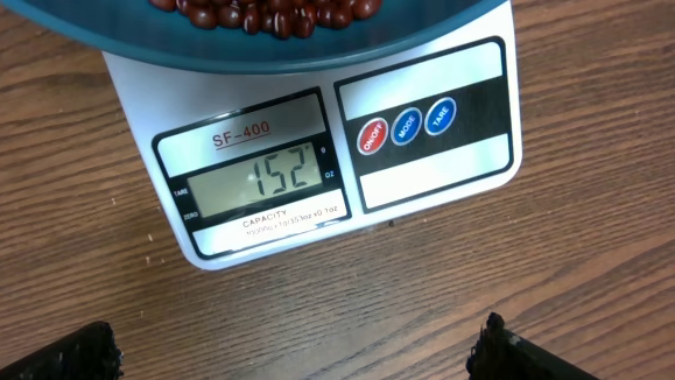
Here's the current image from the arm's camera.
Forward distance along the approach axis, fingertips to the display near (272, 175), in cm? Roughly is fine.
7 cm along the approach axis.
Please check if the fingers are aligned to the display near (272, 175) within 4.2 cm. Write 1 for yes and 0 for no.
1
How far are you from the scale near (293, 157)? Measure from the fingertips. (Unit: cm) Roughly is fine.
roughly 8 cm
